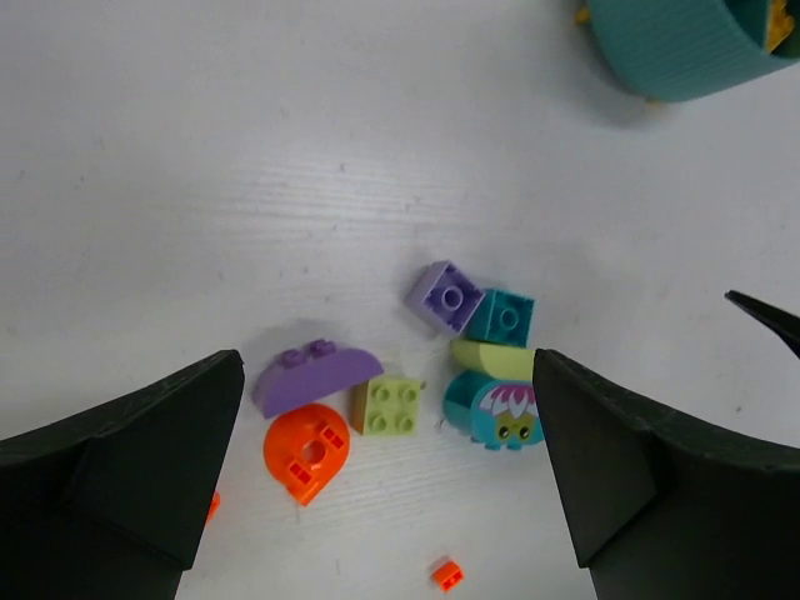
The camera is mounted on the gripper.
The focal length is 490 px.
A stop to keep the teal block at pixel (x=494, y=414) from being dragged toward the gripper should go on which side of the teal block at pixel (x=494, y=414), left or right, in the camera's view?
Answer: left
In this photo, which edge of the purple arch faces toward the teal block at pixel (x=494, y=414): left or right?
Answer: right
